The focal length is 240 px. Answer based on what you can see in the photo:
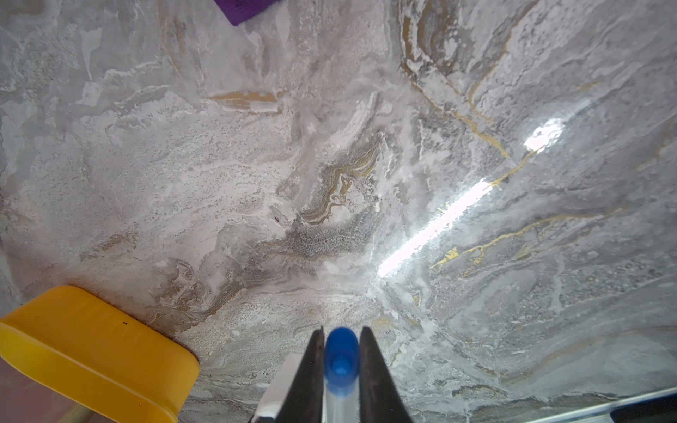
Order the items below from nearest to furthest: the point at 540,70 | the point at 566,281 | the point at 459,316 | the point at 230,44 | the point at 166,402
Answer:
the point at 540,70
the point at 230,44
the point at 566,281
the point at 459,316
the point at 166,402

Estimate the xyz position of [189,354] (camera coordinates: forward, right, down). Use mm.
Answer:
(342, -214, 197)

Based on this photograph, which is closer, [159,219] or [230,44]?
[230,44]

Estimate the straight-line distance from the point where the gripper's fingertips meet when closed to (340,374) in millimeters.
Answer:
10

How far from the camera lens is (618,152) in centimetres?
12.9

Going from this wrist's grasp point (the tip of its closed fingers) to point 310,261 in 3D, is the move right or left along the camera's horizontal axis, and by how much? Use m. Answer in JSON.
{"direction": "left", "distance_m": 0.026}

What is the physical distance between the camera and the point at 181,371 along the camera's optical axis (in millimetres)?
321

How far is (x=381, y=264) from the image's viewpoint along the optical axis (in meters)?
0.200

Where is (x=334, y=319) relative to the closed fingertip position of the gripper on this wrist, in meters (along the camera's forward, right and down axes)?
(0.152, -0.005, 0.058)

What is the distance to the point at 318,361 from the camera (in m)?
0.076

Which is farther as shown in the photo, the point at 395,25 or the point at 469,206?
the point at 469,206

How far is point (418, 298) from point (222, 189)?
7.45 inches

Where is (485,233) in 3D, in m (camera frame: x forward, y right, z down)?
(0.168, 0.104, 0.017)

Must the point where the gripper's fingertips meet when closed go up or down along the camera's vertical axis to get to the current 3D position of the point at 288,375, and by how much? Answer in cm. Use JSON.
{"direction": "down", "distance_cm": 7.8}

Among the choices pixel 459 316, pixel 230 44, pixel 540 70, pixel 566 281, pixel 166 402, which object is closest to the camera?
pixel 540 70

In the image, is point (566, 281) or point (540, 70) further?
point (566, 281)

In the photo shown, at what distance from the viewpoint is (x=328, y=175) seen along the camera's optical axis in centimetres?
17.1

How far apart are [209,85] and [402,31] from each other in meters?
0.124

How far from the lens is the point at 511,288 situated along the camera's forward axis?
185 millimetres

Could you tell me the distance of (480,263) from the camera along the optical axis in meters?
0.180

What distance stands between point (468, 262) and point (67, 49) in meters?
0.322

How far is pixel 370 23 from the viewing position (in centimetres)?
12.5

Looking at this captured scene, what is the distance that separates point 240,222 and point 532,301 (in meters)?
0.247

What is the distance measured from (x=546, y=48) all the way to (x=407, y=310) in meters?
0.195

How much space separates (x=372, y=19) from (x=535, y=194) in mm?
137

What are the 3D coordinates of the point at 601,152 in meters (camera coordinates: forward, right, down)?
(0.131, 0.146, -0.028)

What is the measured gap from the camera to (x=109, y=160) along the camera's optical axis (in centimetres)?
20.7
